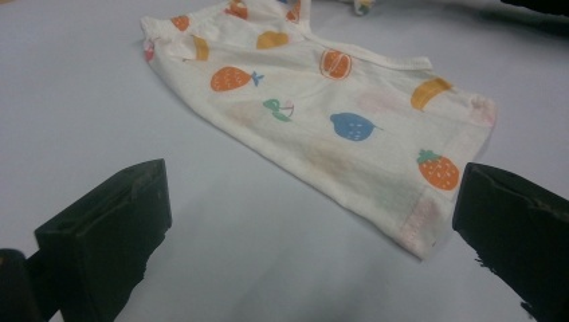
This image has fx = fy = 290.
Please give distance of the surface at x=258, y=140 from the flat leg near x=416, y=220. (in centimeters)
10.4 centimeters.
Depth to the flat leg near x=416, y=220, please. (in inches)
6.2 inches.
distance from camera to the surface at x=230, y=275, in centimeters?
13.4 centimeters.
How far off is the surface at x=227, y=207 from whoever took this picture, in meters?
0.157 meters.
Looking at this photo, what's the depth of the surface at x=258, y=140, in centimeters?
18.7 centimeters.
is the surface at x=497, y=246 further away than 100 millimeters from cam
No.
